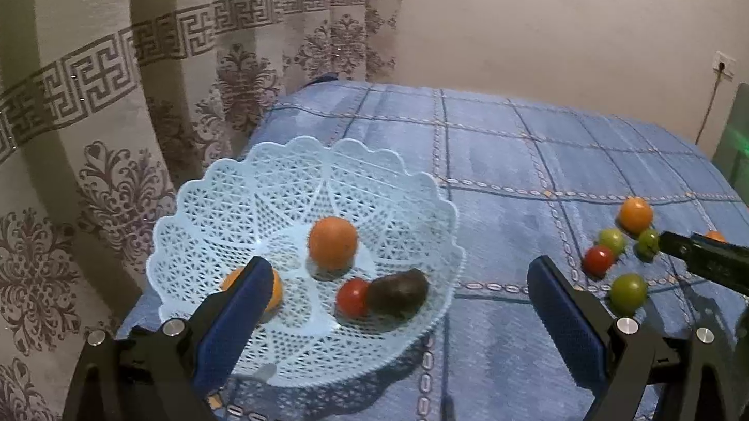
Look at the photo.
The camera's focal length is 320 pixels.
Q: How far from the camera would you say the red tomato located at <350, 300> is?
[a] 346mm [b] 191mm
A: [b]
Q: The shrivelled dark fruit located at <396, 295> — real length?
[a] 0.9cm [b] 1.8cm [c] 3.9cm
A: [c]
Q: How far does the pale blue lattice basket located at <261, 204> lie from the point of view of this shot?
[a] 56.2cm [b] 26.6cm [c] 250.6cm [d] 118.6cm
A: [b]
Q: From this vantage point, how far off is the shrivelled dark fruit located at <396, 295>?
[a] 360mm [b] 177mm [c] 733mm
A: [b]
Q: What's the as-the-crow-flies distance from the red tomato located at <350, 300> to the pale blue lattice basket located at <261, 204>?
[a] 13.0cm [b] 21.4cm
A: [a]
